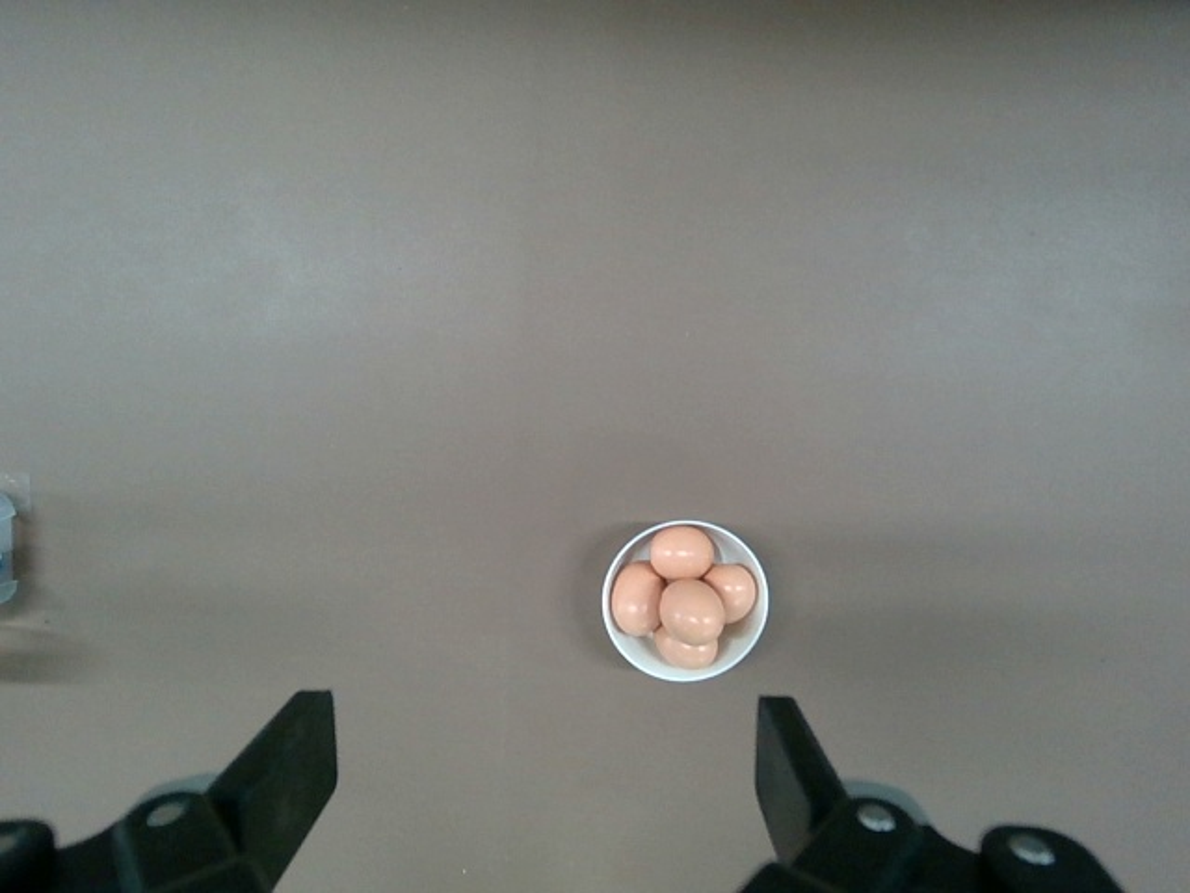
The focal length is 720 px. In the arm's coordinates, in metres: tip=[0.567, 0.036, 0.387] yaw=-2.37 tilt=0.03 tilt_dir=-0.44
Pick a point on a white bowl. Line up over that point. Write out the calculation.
White bowl: at (737, 640)
Where the gripper would land: (586, 484)
Gap right in the image ~ 0.110 m
Gap up in the image ~ -0.114 m
Image right, in the arm's axes = (cos(yaw), sin(yaw)) = (cos(-2.37), sin(-2.37)) = (-0.717, -0.697)
Image up, in the arm's axes = (-sin(yaw), cos(yaw)) = (0.697, -0.717)
Move = gap right * image right + gap up * image up = 0.110 * (-0.717, -0.697) + (-0.114) * (0.697, -0.717) = (-0.158, 0.005) m
New position = tip + move = (0.567, 0.036) + (-0.158, 0.005) = (0.409, 0.041) m
Distance to move = sqrt((-0.158)**2 + 0.005**2) = 0.158 m
Lined up to begin with (within 0.02 m)? 0.158 >= 0.02, so no
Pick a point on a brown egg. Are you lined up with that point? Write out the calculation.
Brown egg: at (729, 581)
Where the gripper would land: (586, 484)
Gap right in the image ~ 0.103 m
Gap up in the image ~ -0.066 m
Image right, in the arm's axes = (cos(yaw), sin(yaw)) = (cos(-2.37), sin(-2.37)) = (-0.717, -0.697)
Image up, in the arm's axes = (-sin(yaw), cos(yaw)) = (0.697, -0.717)
Move = gap right * image right + gap up * image up = 0.103 * (-0.717, -0.697) + (-0.066) * (0.697, -0.717) = (-0.120, -0.024) m
New position = tip + move = (0.567, 0.036) + (-0.120, -0.024) = (0.447, 0.012) m
Distance to move = sqrt((-0.120)**2 + (-0.024)**2) = 0.122 m
Lined up (within 0.02 m)? 0.122 >= 0.02, so no
